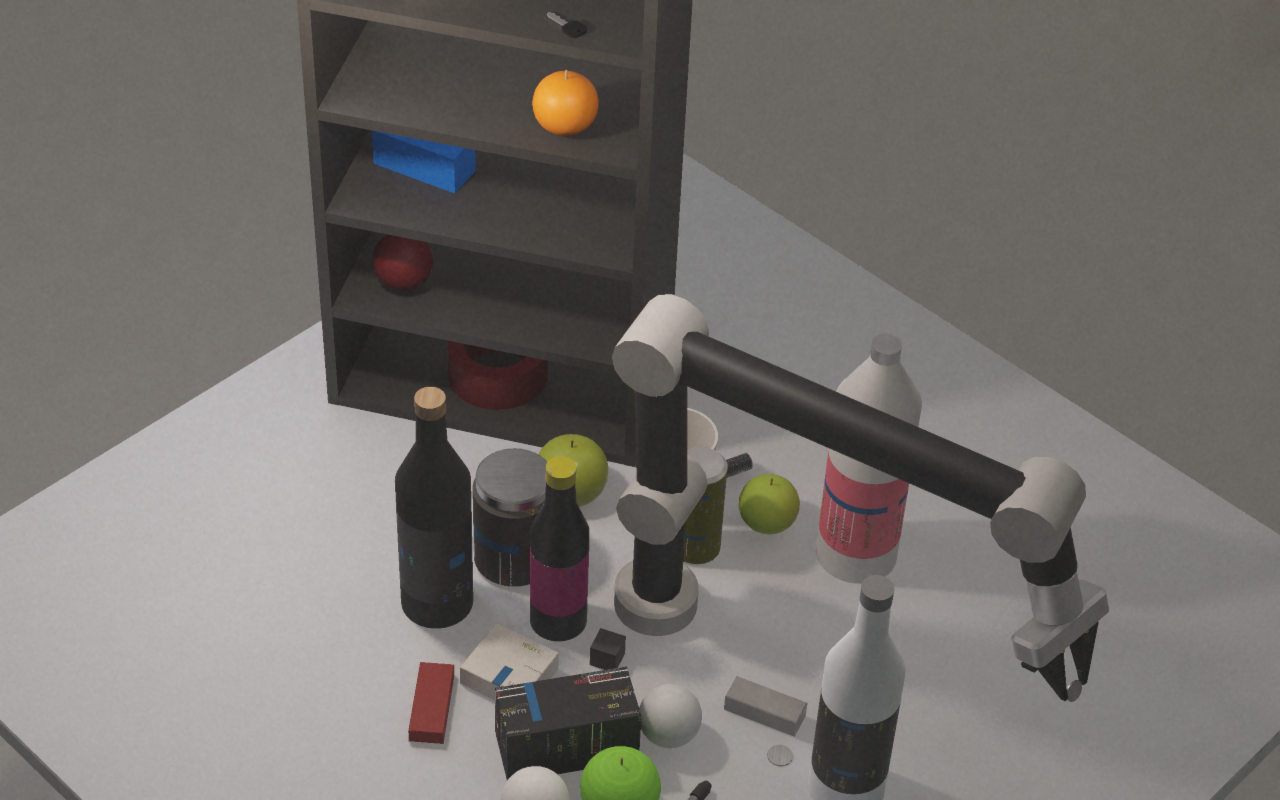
### What's the camera's distance to the bottle at (434, 521)? (Unit: metres)
2.43m

### what depth is the key at (570, 26) at
(Unit: metres)
2.36m

### Which lies at the greater depth: the coin at (779, 755) or pixel (307, 230)?
pixel (307, 230)

